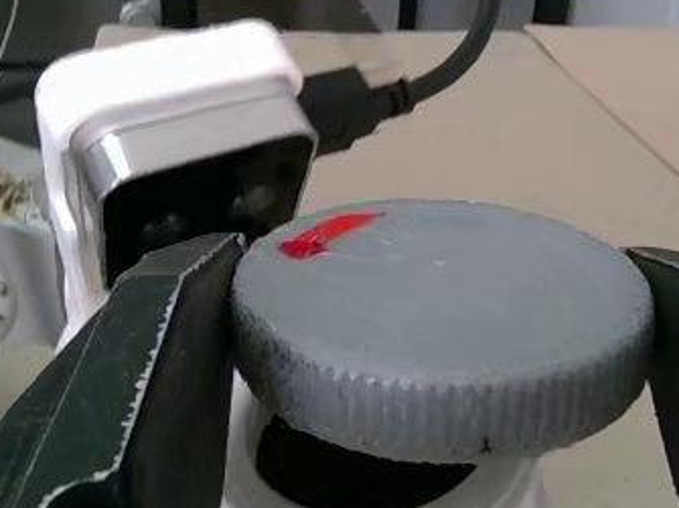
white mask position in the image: not visible
